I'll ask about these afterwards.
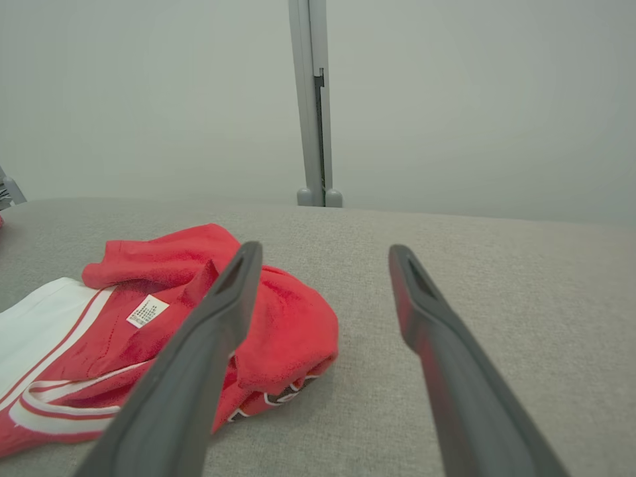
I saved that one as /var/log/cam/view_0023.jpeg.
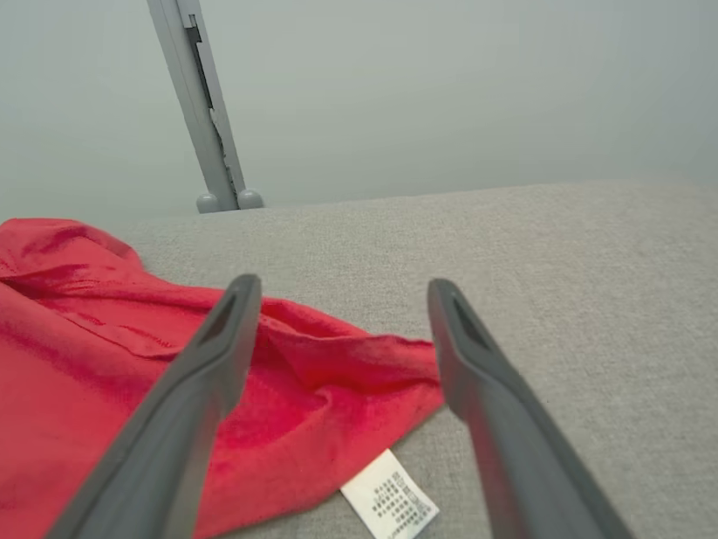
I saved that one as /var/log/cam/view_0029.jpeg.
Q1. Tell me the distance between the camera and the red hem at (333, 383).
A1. approximately 7.6 in

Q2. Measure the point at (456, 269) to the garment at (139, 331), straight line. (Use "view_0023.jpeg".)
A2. approximately 11.1 in

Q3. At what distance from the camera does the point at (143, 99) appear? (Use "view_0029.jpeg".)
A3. approximately 23.8 in

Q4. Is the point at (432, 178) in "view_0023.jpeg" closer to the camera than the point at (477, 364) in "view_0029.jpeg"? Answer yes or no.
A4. no

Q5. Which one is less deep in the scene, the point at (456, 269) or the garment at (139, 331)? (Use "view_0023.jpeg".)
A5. the garment at (139, 331)

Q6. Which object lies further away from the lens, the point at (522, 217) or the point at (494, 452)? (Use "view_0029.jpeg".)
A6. the point at (522, 217)

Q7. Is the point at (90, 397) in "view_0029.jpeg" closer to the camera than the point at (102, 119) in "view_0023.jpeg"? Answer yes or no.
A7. yes

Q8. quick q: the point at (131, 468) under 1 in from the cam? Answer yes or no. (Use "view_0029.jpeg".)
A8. no

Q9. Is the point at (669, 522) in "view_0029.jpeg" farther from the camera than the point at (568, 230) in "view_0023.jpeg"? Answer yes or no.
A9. no

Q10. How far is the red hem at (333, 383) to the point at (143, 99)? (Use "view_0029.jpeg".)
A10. approximately 23.2 in

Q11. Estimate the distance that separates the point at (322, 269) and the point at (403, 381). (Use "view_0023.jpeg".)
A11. approximately 5.4 in

